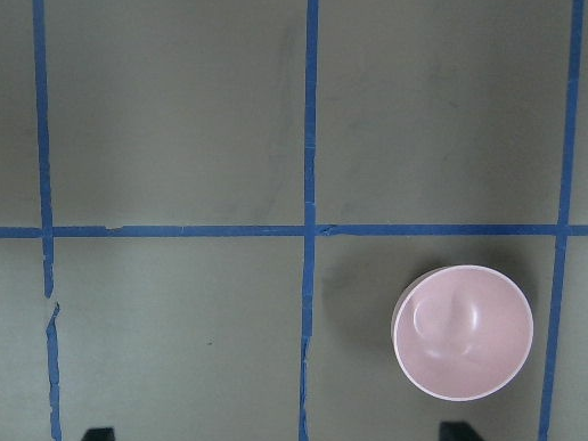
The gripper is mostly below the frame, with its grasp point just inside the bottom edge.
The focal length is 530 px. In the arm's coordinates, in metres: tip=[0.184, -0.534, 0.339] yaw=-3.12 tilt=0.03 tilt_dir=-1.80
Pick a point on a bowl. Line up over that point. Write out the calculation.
Bowl: at (462, 319)
Going straight down, the gripper lands at: (248, 281)
Offset right in the image ~ 0.203 m
Offset up in the image ~ -0.041 m
Image right, in the arm's axes = (cos(yaw), sin(yaw)) = (cos(-3.12), sin(-3.12)) = (-1.000, -0.022)
Image up, in the arm's axes = (-sin(yaw), cos(yaw)) = (0.022, -1.000)
Move = offset right * image right + offset up * image up = 0.203 * (-1.000, -0.022) + (-0.041) * (0.022, -1.000) = (-0.204, 0.037) m
Goal = tip + move = (0.184, -0.534) + (-0.204, 0.037) = (-0.020, -0.497) m
Distance to move = sqrt((-0.204)**2 + 0.037**2) = 0.207 m
Lined up before moving (within 0.02 m)? 0.207 >= 0.02, so no
